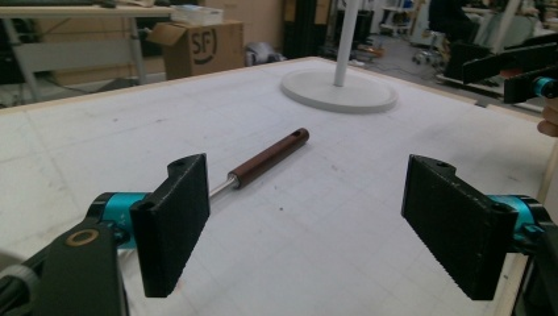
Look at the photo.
**I'd like the distance from the camera to the point at column 358, row 263. Use inches. Format: JSON**
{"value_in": 8.0}

**Which one is less deep in the scene, the point at column 354, row 123 or the point at column 398, row 153? Format: JSON**
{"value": "point at column 398, row 153"}

**Looking at this photo, what's the depth of the point at column 180, row 41 (inches)? Format: JSON**
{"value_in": 66.0}

**Distance between the point at column 358, row 263 and the point at column 355, row 70 please
Use inches. Format: JSON**
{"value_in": 22.6}

**How far is the point at column 180, row 41 located from the point at column 398, row 153 (inches)? Format: JSON**
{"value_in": 65.4}

